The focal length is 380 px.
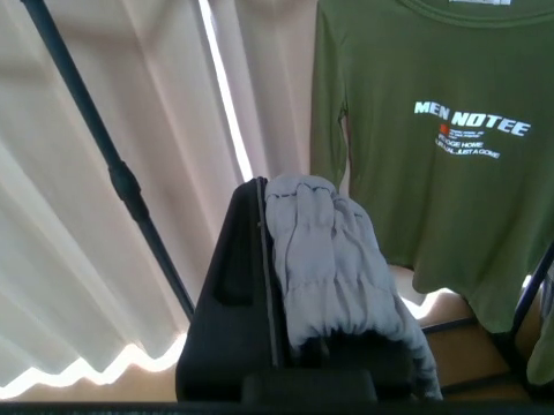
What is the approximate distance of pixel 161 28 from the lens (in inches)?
22.57

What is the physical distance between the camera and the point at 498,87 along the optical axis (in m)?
0.499

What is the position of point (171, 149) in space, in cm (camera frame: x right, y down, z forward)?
(-21.9, -12.1, 76.7)

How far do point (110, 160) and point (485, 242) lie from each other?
599mm

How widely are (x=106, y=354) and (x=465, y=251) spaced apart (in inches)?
44.43

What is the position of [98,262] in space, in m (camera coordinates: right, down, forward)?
(-0.433, 0.132, 0.886)

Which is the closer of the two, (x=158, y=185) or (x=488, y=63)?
(x=488, y=63)

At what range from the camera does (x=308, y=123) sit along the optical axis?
29.92 inches

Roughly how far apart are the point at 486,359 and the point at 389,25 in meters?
0.965

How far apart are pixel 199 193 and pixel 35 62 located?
404mm

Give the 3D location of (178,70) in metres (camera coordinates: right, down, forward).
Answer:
(-0.166, -0.229, 0.621)

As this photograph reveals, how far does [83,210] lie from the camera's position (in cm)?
78.1

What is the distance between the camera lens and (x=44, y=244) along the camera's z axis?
889mm

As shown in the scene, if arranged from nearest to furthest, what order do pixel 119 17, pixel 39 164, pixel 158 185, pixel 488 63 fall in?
pixel 488 63
pixel 119 17
pixel 39 164
pixel 158 185

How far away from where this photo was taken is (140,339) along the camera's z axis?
1.161 m

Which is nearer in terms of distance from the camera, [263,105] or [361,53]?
[361,53]

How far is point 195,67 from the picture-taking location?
596mm

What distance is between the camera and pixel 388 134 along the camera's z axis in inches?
25.68

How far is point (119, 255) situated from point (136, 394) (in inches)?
21.96

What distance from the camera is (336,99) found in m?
0.660

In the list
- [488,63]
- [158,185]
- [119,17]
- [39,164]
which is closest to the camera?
[488,63]

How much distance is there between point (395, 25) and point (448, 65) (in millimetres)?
89
